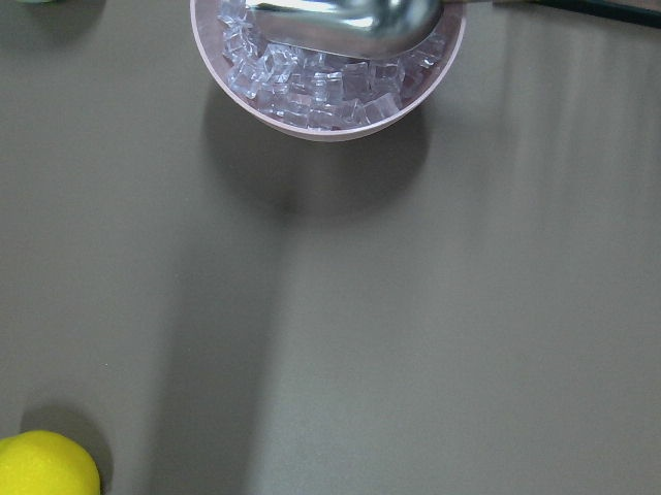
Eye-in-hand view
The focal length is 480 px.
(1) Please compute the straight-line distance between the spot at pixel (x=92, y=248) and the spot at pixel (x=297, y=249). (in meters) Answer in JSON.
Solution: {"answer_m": 0.182}
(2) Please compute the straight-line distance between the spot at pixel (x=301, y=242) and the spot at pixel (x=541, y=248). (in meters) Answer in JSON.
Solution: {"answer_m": 0.213}
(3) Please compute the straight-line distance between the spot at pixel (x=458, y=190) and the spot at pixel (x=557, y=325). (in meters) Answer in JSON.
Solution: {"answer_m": 0.146}
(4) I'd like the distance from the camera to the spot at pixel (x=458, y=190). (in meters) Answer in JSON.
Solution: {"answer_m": 0.428}
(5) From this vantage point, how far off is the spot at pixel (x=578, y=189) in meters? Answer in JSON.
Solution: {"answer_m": 0.428}
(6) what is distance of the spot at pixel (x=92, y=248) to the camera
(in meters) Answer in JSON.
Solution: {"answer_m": 0.423}
